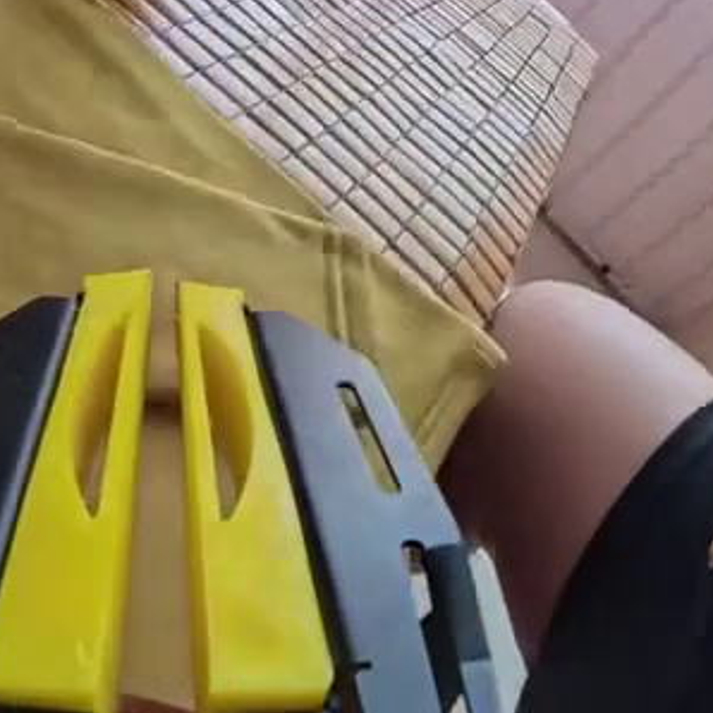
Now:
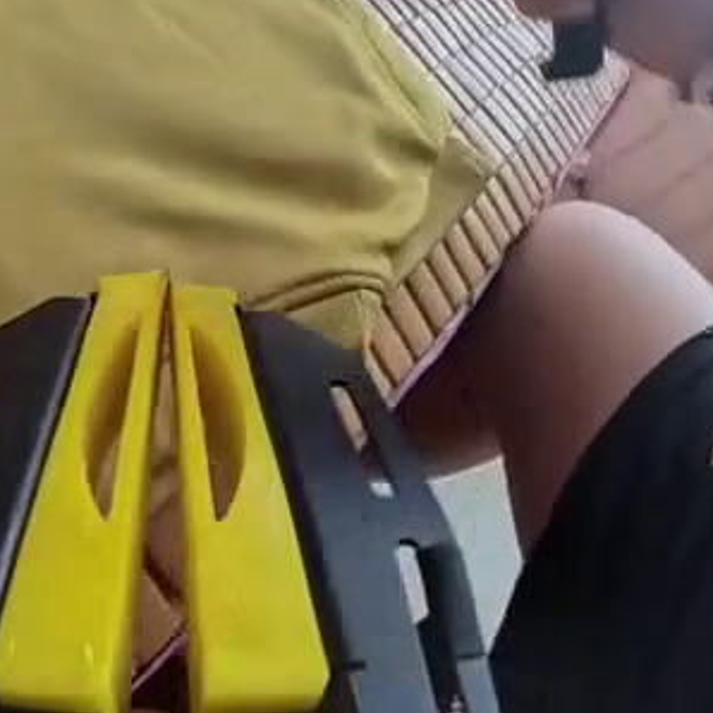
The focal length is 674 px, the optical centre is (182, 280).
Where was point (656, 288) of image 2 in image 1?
[641, 376]
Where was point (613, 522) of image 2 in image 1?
[612, 635]
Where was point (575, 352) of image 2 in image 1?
[564, 458]
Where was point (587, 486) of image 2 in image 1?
[585, 592]
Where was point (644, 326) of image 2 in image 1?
[631, 419]
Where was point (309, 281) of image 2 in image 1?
hidden
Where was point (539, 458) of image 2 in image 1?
[535, 571]
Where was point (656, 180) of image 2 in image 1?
[618, 191]
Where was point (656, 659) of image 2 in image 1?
out of view
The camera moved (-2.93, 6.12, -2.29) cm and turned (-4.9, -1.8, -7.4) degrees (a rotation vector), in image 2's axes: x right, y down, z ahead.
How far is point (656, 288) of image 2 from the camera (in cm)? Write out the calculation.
Same point in image 1: (641, 376)
Lens distortion: too large to triangulate
Estimated depth ≈ 40.3 cm
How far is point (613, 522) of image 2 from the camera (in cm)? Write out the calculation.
Same point in image 1: (612, 635)
Lens distortion: too large to triangulate
Estimated depth ≈ 34.0 cm
